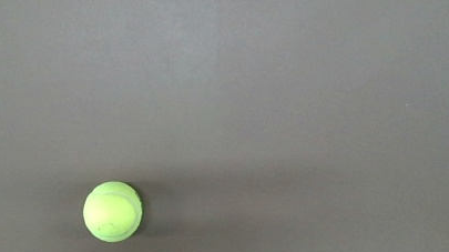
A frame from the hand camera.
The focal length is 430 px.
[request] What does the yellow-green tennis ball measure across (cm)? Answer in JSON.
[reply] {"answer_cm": 6.2}
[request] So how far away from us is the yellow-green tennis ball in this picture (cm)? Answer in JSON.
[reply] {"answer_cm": 45.9}
